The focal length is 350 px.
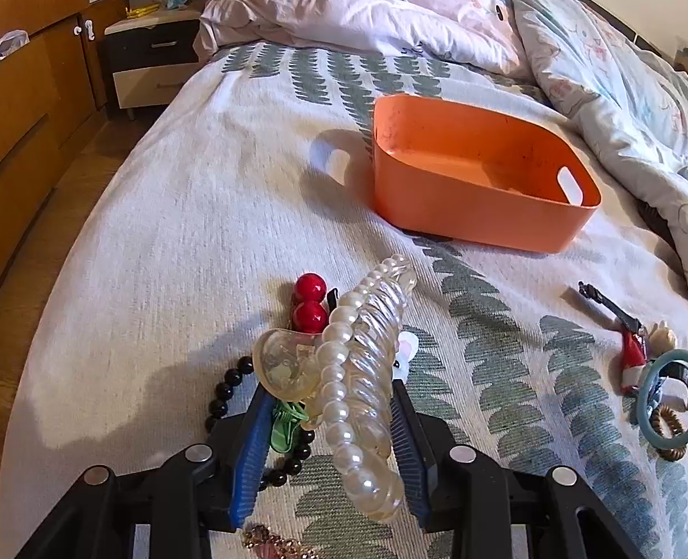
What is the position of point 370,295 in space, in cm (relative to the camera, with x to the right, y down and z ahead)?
(0.9, 0.6, 12.3)

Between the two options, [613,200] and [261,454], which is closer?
[261,454]

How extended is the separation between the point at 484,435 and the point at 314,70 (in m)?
0.519

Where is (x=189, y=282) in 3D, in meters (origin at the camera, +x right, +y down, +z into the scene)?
(-0.097, 0.001, 0.205)

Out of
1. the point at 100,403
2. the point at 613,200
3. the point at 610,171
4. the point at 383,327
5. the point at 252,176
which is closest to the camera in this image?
the point at 383,327

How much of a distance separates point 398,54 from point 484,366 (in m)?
0.583

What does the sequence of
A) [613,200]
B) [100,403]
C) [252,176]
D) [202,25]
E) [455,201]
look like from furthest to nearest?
[202,25]
[613,200]
[252,176]
[455,201]
[100,403]

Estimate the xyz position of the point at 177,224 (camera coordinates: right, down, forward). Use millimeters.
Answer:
(-123, -42, 236)

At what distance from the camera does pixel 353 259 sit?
0.245 m

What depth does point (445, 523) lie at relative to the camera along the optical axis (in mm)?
61

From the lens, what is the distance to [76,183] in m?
0.854

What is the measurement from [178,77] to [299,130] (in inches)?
40.43

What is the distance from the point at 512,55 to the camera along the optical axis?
60.6cm

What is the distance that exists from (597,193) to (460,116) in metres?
0.152

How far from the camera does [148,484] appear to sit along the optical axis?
62mm

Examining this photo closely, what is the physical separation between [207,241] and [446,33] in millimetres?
622

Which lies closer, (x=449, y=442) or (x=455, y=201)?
(x=449, y=442)

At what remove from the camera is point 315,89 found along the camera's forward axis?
16.16 inches

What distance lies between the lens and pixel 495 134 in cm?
31.6

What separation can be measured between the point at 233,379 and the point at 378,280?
9.2 centimetres

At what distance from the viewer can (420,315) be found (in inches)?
8.94

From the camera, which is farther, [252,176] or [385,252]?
[252,176]

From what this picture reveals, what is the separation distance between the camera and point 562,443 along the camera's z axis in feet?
0.582
